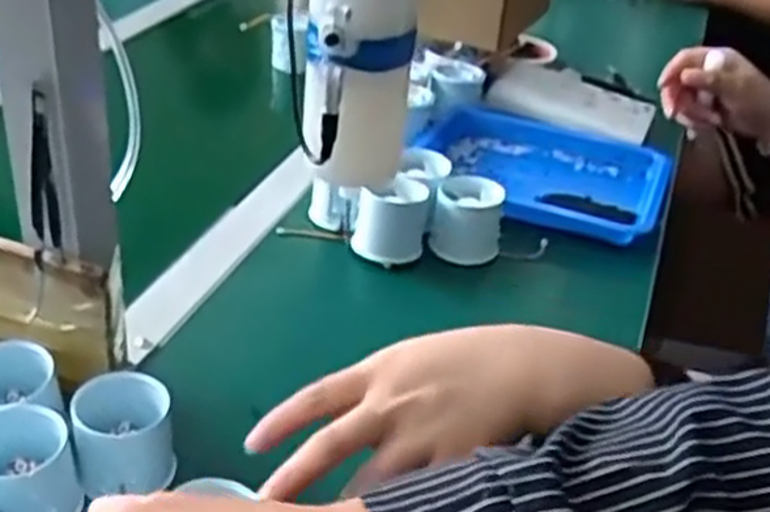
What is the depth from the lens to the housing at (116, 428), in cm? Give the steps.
Edges: (123, 370), (123, 494)
Real size across the line of sight ≈ 6.8 cm
Size in pixels = 494 − 370 = 124 px
Focal length ≈ 920 px
Depth = focal length × real size ÷ size in pixels = 920 × 6.8 ÷ 124 = 50.5 cm
